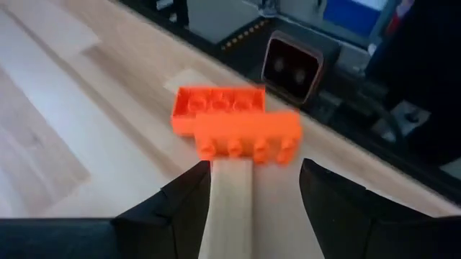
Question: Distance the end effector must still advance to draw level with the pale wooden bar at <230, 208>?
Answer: The pale wooden bar at <230, 208> is 2 cm ahead.

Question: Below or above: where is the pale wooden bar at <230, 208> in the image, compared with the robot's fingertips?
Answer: In the image, the pale wooden bar at <230, 208> is below the robot's fingertips.

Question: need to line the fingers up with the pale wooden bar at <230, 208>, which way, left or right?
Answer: Easy: left.

